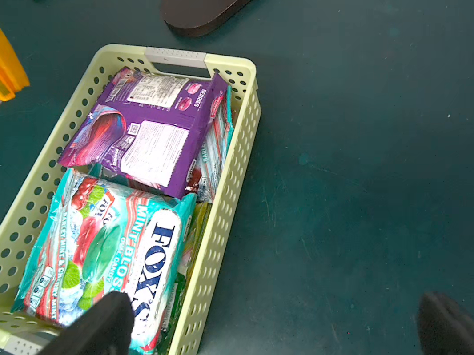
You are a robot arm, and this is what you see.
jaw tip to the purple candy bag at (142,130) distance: 28.2 centimetres
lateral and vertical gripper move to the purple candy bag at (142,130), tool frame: left 14.3 centimetres; down 5.1 centimetres
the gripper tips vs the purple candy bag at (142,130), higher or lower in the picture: lower
